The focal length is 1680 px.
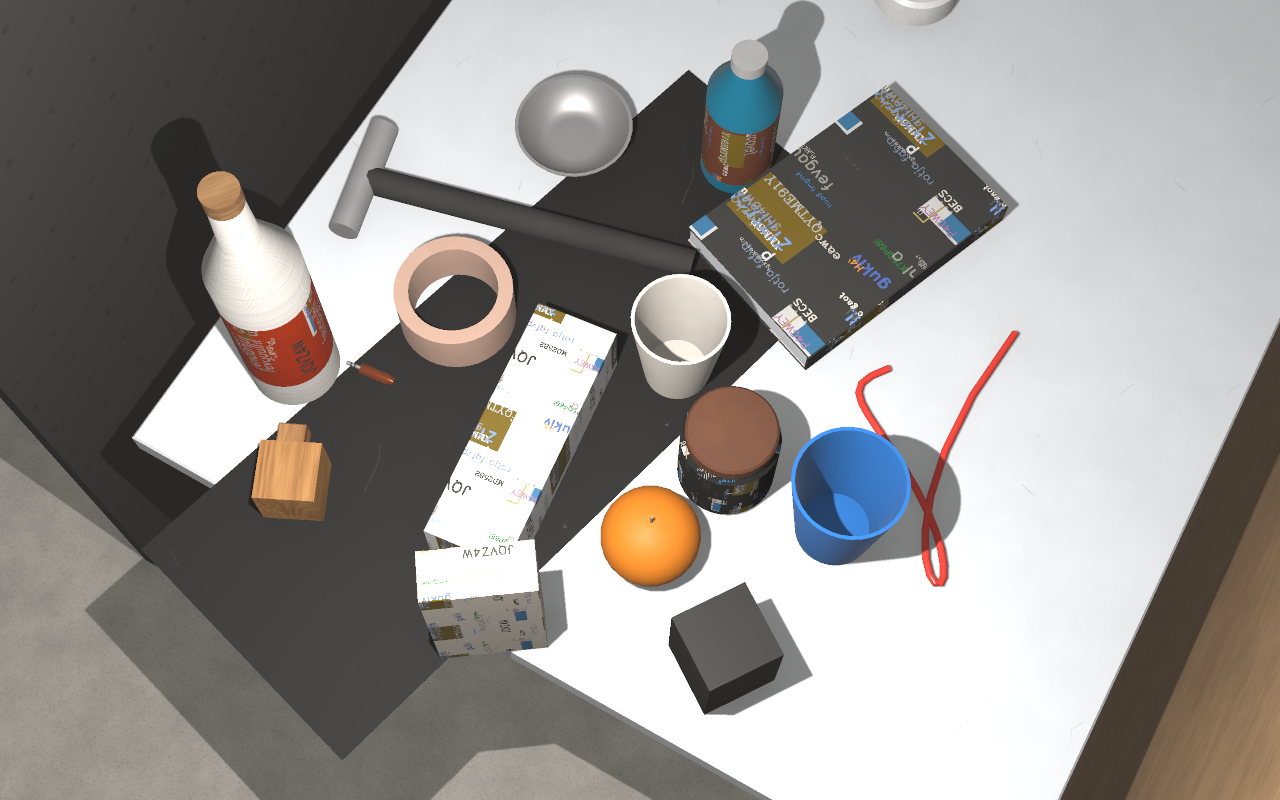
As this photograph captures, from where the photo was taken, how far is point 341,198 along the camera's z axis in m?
1.47

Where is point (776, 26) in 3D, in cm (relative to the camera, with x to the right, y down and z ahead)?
(12.8, -35.1, 157.7)

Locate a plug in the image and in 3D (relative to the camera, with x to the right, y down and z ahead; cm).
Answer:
[373,373], at (-22.7, -2.3, 142.7)

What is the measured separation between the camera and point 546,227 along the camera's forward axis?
146.5 centimetres

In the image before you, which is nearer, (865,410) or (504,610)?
(504,610)

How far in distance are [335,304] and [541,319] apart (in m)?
0.20

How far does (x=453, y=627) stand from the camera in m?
1.26

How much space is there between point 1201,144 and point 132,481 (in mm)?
1145

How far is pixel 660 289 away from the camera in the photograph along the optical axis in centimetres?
137.2

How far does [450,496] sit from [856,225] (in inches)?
17.04

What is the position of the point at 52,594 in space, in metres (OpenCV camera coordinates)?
(-0.693, 0.229, 1.980)

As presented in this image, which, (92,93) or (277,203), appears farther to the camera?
(277,203)

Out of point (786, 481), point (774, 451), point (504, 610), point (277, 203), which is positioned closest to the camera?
point (504, 610)

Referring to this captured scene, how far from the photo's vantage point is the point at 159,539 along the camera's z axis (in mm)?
1378

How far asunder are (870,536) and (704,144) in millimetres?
403

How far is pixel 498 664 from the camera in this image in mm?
1954

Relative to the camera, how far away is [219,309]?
1.27 meters

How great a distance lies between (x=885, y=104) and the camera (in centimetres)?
151.5

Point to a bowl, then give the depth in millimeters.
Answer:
[573,125], 1527 millimeters
